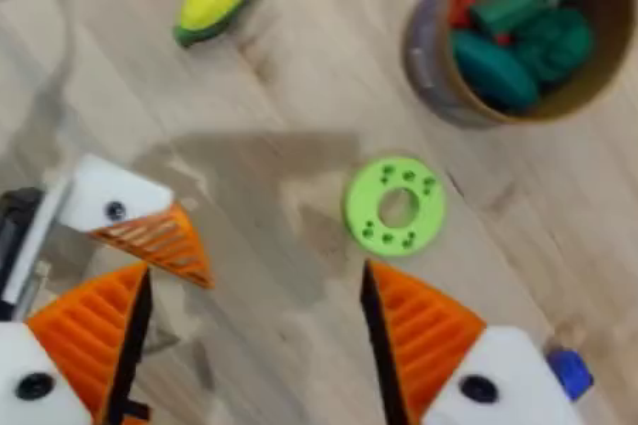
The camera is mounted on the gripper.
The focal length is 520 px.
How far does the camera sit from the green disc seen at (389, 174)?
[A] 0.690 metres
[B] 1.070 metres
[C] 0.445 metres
C
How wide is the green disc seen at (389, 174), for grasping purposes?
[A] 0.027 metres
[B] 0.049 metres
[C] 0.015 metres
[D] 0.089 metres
D
